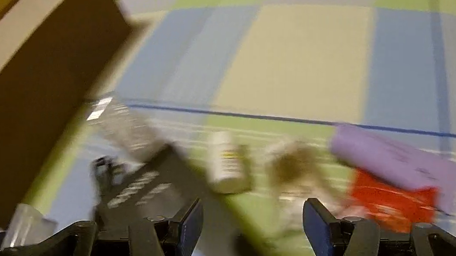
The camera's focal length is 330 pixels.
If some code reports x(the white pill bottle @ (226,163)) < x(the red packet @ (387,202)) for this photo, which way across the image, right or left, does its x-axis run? Right
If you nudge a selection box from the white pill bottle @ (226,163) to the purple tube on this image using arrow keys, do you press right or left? Right
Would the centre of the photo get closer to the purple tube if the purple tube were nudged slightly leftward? Yes
